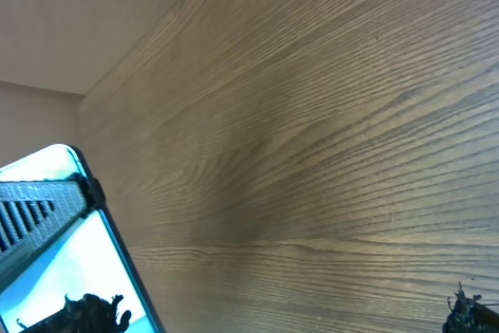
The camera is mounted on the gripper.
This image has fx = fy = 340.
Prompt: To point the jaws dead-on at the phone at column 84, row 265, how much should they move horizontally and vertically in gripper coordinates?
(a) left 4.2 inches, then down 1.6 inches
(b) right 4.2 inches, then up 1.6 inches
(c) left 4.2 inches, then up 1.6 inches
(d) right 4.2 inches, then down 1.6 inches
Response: a

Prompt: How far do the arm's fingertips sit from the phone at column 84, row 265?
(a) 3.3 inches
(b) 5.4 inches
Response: b

